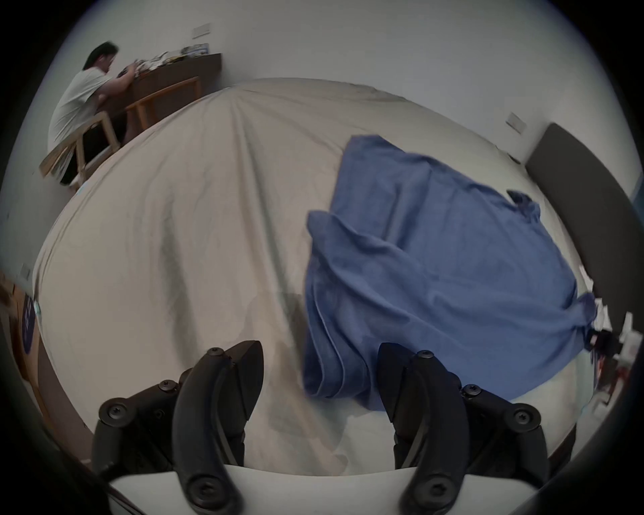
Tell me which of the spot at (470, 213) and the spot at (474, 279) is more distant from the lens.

the spot at (470, 213)

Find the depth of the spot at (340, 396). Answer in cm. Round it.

11cm

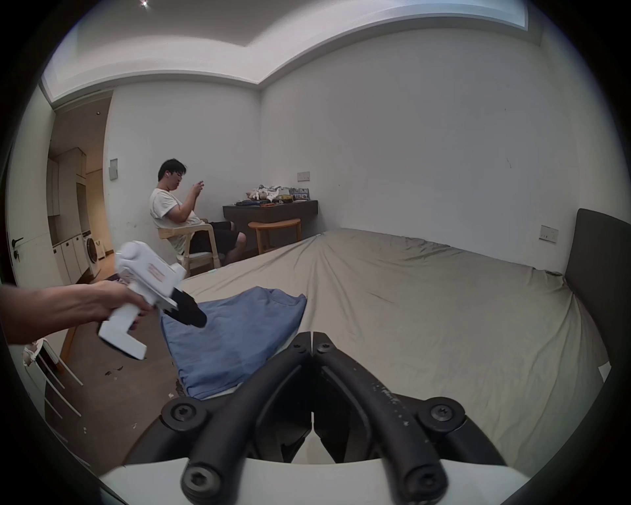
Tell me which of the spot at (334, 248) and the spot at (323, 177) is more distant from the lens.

the spot at (323, 177)

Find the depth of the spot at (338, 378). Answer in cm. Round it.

7cm

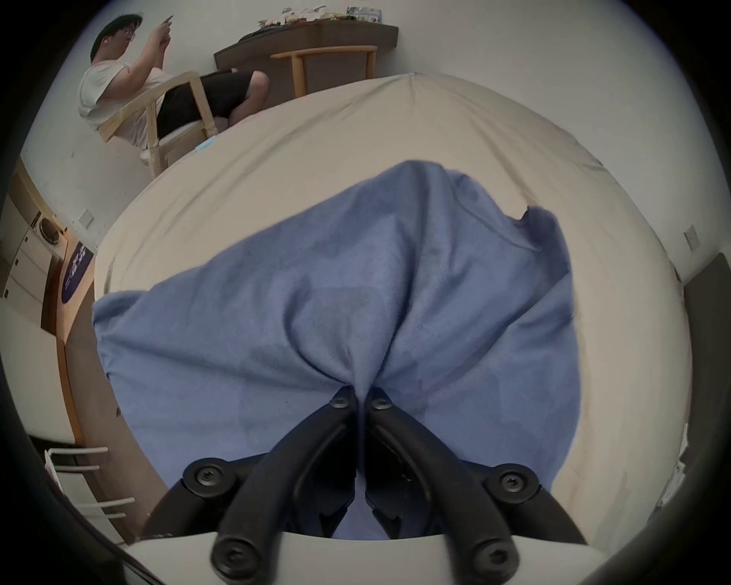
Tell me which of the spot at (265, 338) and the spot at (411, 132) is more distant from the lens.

the spot at (411, 132)

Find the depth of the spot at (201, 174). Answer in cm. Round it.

23cm

